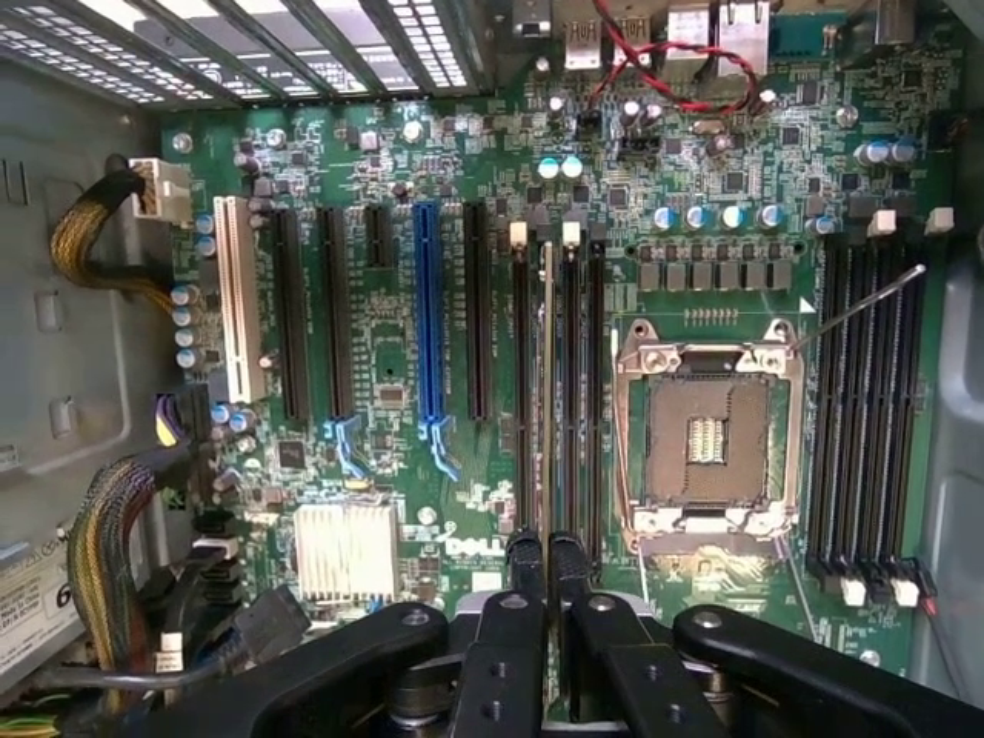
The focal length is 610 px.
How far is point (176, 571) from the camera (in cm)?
28.1
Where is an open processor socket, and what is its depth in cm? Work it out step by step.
Location: (708, 440)
Edges: (709, 345), (709, 545)
Size in the image = 545 - 345 = 200 px
Real size ≈ 8.5 cm
Distance from the camera = focal length · real size / size in the image = 610 · 8.5 / 200 = 25.9 cm
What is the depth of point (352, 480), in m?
0.272
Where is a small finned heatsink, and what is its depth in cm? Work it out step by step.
Location: (345, 549)
Edges: (296, 552), (397, 550)
Size in the image = √((397 - 296)² + (552 - 550)²) = 101 px
Real size ≈ 4.6 cm
Distance from the camera = focal length · real size / size in the image = 610 · 4.6 / 101 = 27.8 cm
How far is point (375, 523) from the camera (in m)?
0.264
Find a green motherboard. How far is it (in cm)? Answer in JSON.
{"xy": [386, 360], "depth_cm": 26.4}
